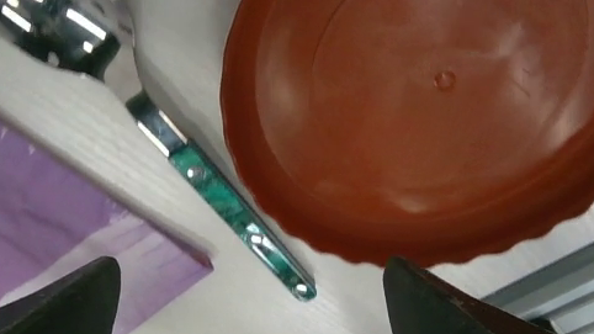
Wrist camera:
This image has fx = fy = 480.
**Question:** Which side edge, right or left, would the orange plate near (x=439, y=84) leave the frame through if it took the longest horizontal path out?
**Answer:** left

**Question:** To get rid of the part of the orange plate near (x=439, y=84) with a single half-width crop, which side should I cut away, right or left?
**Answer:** right

